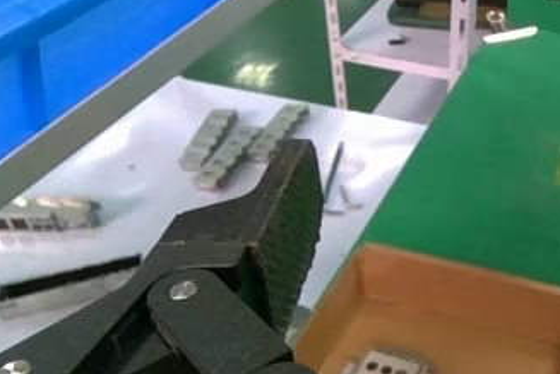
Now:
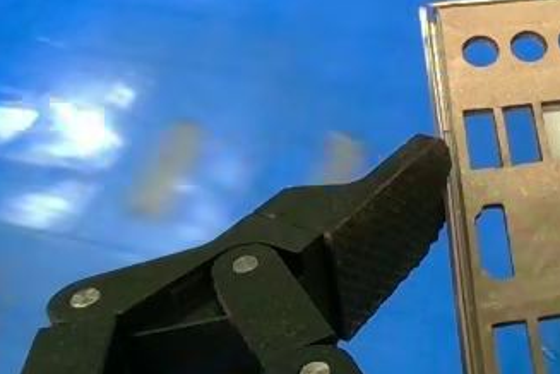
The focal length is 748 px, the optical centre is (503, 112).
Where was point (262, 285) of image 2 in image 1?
on the gripper
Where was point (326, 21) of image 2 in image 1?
out of view
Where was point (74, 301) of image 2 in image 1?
on the gripper
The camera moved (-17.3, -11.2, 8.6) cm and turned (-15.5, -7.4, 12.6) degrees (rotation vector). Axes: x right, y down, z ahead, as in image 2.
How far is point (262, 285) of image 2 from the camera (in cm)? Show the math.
In image 1: it moves with the camera, so can't triangulate
Depth ≈ 10.4 cm
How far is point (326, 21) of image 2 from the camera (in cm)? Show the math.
In image 1: out of view, so can't triangulate
Depth ≈ 32.7 cm
